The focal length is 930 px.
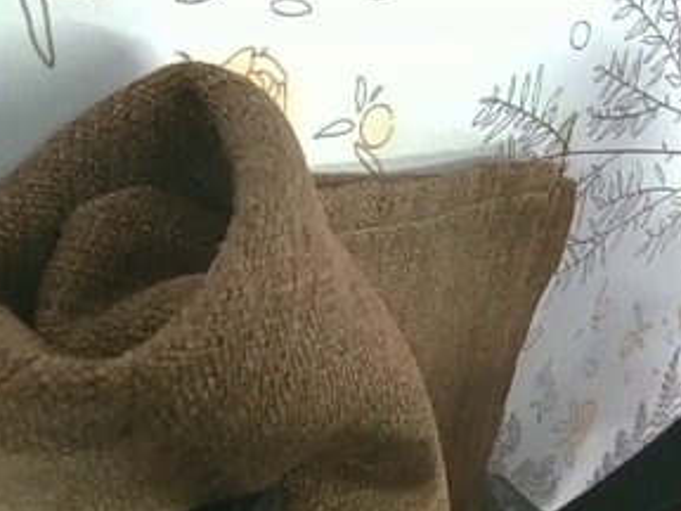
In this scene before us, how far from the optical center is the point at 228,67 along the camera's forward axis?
0.445 feet

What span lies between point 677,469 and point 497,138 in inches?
3.21

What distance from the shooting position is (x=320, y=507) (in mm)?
151

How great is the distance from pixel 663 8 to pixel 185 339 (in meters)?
0.14

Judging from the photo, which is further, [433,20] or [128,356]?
[433,20]

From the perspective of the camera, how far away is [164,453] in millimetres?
112

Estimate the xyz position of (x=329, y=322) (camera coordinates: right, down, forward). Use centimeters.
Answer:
(-0.1, 0.9, 12.3)

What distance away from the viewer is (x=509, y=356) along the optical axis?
8.56 inches

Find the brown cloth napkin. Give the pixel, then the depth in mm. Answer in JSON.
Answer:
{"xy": [232, 344], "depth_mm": 113}

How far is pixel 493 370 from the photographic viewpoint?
0.703 feet

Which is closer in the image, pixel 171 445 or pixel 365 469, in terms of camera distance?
pixel 171 445

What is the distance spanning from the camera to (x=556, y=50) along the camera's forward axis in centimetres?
18.5

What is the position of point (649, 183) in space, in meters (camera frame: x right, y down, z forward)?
(0.077, -0.018, 0.233)

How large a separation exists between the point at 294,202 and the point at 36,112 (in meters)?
0.03

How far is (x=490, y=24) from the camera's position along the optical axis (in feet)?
0.56

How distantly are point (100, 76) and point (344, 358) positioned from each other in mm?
48

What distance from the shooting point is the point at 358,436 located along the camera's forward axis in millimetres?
142
